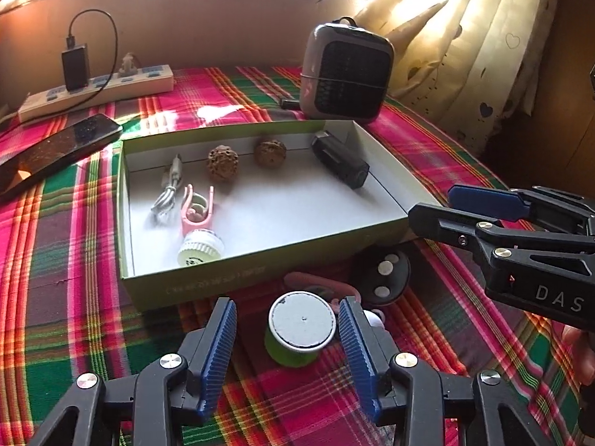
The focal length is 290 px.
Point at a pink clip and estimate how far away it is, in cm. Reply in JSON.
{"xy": [195, 208], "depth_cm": 20.3}
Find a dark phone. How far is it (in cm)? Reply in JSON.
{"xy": [43, 167], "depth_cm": 20.8}
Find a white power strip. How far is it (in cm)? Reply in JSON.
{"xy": [153, 80], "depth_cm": 35.2}
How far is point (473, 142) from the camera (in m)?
0.799
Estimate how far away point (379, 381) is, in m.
0.071
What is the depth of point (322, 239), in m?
0.172
